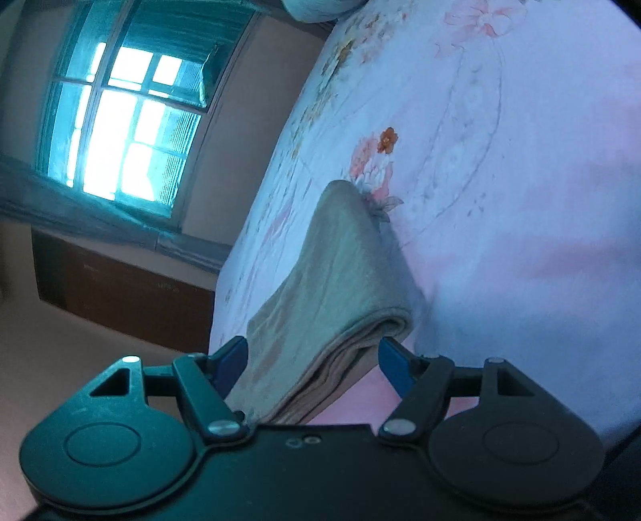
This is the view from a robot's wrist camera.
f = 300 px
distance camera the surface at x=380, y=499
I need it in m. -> 0.039 meters.
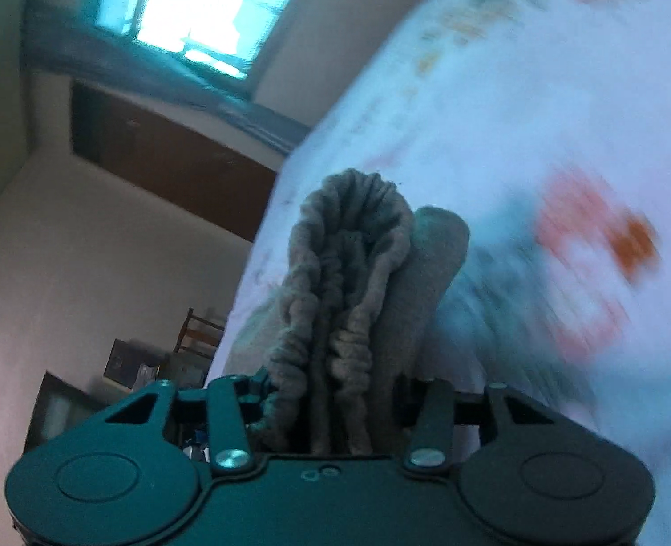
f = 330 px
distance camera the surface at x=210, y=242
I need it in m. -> 2.634 meters.
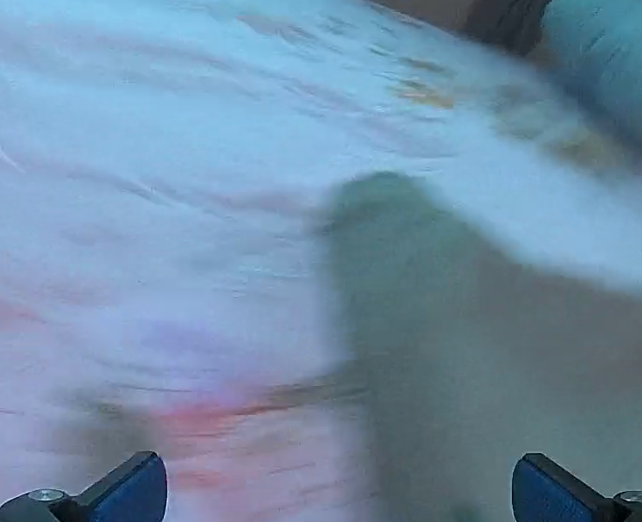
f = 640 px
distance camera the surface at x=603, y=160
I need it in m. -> 0.896 meters.
